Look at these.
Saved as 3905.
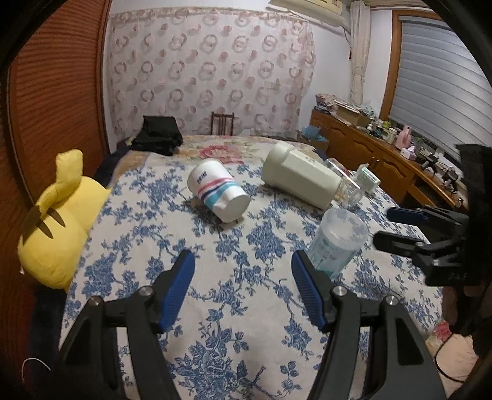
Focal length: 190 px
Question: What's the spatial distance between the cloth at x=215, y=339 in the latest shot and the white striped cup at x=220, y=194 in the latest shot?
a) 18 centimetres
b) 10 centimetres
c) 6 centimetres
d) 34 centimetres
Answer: a

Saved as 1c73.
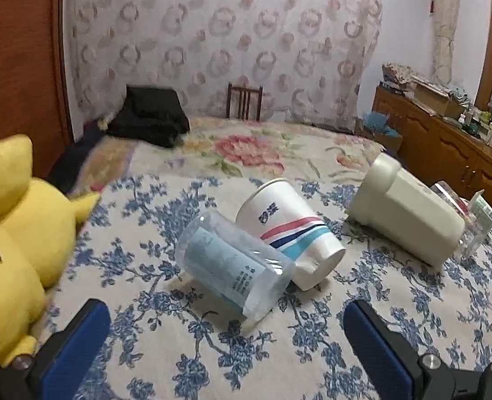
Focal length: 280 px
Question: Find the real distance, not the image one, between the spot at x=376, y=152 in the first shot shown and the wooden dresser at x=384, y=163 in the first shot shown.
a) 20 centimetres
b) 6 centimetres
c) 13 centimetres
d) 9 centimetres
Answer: c

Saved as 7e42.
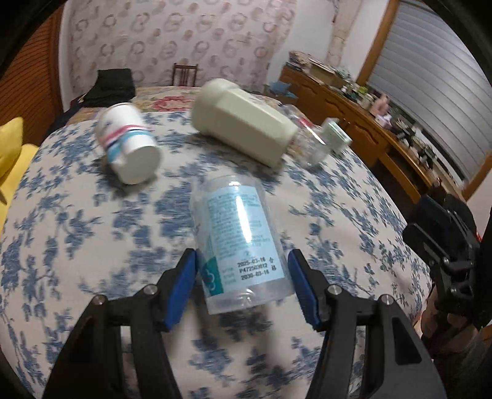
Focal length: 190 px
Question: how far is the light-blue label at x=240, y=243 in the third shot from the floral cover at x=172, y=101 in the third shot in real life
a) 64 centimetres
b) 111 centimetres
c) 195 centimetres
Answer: b

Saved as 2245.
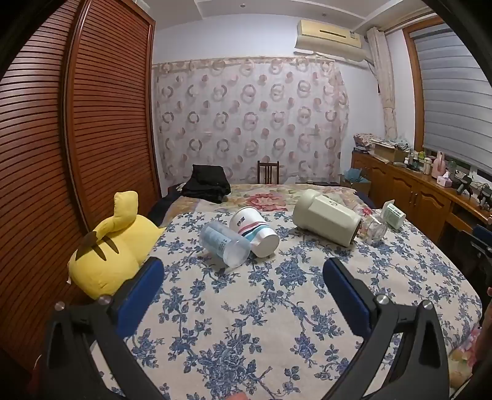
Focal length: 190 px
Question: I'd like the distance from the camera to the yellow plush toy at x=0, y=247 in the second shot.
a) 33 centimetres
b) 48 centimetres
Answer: a

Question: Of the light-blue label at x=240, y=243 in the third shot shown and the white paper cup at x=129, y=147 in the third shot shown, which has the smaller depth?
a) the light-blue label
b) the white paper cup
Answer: a

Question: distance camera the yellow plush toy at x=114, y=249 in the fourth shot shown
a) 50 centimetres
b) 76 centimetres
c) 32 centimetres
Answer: a

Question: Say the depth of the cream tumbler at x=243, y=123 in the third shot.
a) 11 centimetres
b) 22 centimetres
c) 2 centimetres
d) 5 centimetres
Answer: b

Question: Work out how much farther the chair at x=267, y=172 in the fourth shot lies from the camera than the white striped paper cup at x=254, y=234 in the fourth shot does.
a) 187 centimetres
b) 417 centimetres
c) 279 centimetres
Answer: a

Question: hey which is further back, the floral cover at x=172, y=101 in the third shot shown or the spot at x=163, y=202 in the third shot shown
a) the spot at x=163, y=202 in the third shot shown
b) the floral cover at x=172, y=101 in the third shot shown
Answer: b

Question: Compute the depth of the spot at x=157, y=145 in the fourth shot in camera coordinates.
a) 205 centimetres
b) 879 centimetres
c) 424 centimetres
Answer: a

